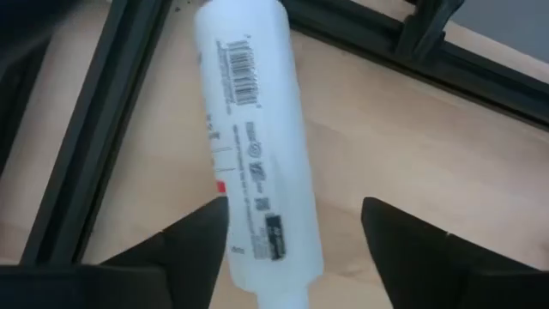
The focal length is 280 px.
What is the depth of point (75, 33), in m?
0.15
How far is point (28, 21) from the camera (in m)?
0.13
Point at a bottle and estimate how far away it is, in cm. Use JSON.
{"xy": [250, 88], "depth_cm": 11.7}
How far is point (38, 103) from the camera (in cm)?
14.6
